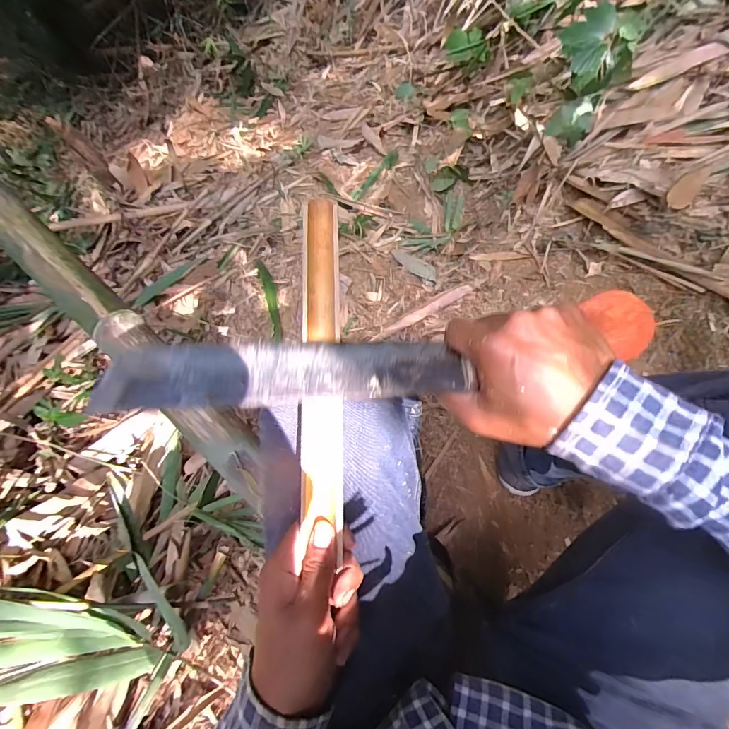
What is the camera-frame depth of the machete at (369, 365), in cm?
29.5
